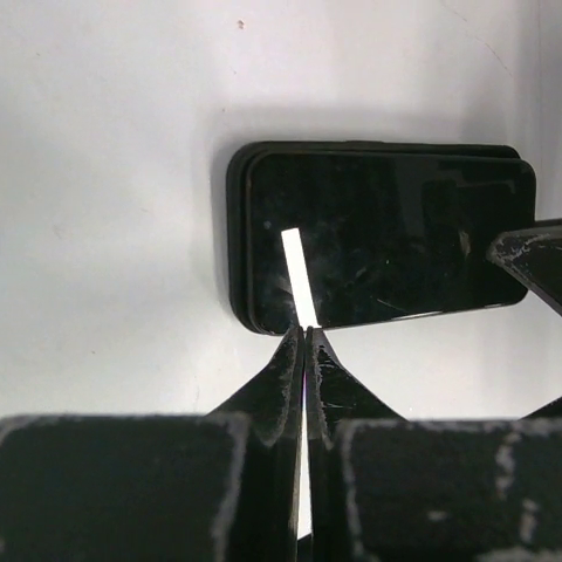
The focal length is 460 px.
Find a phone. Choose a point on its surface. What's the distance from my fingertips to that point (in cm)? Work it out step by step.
Where the fingertips would meet: pixel (301, 333), depth ≈ 14.9 cm
Phone: pixel (398, 221), depth ≈ 19.9 cm
Ahead = object depth − fingertip depth = 19.9 − 14.9 = 5.0 cm
Right of the fingertips ≈ 4.2 cm
Down from the fingertips ≈ -4.3 cm
Distance = √(ahead² + right² + down²) = √(5.0² + 4.2² + (-4.3)²) = 7.8 cm
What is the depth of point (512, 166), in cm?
22.1
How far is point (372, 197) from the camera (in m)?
0.19
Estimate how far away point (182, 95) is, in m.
0.16
